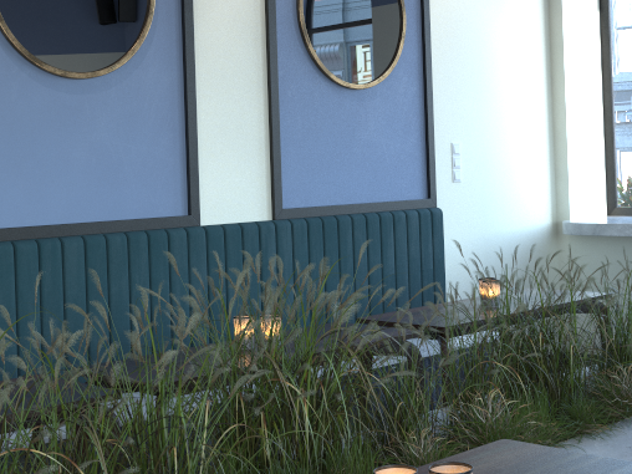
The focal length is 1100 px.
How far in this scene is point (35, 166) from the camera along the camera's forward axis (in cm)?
478

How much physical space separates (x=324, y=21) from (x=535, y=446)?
3.78 m

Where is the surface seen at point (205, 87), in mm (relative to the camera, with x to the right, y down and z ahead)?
(-541, -735, 5404)

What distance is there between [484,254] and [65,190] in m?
3.02

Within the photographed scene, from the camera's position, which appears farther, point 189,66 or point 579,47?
point 579,47

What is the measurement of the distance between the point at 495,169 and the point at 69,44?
3161mm

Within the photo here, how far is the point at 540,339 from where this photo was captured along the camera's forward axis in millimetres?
3807

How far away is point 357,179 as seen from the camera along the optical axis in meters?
6.16

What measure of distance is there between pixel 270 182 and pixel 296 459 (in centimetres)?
286

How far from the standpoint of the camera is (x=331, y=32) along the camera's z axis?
597 cm

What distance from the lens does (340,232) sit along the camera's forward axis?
19.6 feet

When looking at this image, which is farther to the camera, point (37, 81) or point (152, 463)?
point (37, 81)

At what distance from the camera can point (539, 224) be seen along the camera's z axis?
738 cm

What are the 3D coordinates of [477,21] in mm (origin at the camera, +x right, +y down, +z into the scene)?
(1021, -1363, 6886)

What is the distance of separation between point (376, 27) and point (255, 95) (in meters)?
1.00

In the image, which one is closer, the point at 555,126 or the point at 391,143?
the point at 391,143

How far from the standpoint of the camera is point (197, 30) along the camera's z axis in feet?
17.6

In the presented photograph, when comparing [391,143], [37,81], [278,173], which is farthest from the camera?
[391,143]

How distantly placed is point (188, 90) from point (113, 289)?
103 cm

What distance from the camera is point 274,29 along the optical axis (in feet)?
18.6

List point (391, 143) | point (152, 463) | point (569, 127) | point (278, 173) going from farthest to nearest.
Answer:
point (569, 127) > point (391, 143) > point (278, 173) > point (152, 463)

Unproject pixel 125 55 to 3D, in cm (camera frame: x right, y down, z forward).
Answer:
(-88, -83, 505)

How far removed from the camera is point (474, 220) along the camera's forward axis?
6897mm
